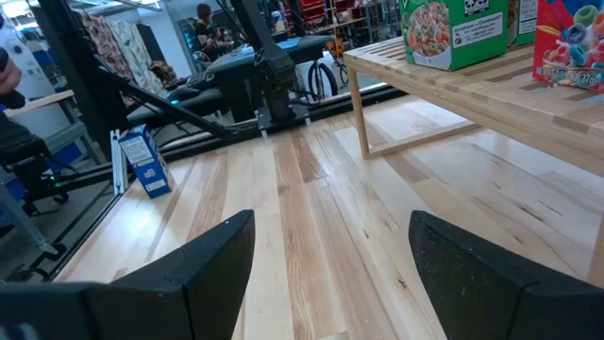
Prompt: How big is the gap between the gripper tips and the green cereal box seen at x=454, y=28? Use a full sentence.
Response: The gap from the gripper tips to the green cereal box seen at x=454, y=28 is around 172 millimeters.

